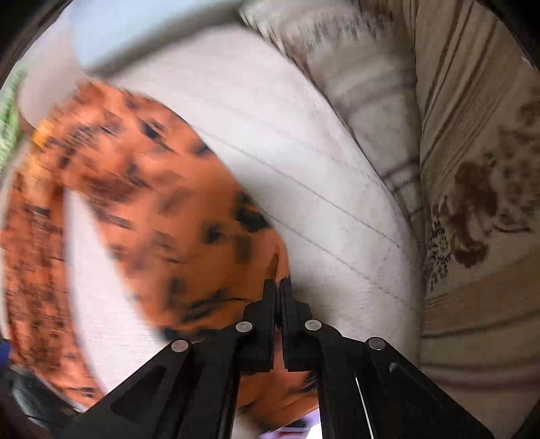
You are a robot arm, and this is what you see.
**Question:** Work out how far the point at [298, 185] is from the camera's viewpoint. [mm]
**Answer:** 174 millimeters

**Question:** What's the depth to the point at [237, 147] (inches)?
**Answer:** 7.0 inches

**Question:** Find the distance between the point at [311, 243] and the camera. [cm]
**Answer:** 16.7 centimeters

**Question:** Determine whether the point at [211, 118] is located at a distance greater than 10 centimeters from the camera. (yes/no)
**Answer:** Yes

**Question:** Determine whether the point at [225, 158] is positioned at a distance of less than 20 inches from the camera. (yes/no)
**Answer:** Yes

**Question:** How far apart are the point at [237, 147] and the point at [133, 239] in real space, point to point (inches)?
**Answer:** 4.9 inches

